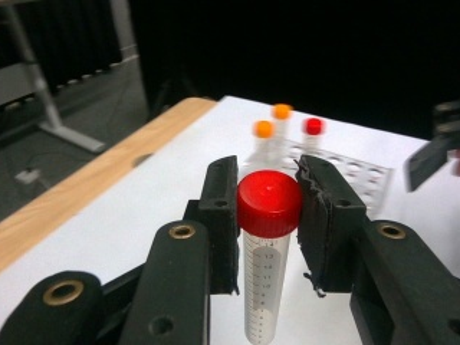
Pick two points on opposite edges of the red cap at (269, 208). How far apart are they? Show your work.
Actual span ≈ 2.2 cm
Edges: (269, 170), (269, 237)
Apparent span = 237 − 170 = 67 px
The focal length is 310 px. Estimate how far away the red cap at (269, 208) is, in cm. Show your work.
Depth = focal length × actual span / apparent span = 310 × 2.2 / 67 = 10.2 cm
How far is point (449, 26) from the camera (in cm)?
79.7
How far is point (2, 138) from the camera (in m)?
1.687
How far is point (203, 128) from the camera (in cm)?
56.7
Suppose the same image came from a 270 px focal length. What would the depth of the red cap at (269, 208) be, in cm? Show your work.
Depth = focal length × actual span / apparent span = 270 × 2.2 / 67 = 8.9 cm
